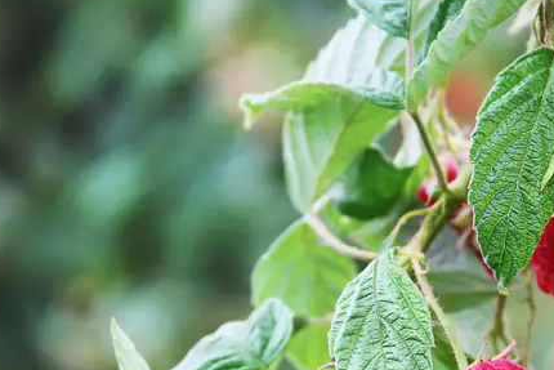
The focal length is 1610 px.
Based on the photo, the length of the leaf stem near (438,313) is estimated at 2.7 cm.
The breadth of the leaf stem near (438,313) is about 0.2 cm.
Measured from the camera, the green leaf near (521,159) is 33.1 cm away.
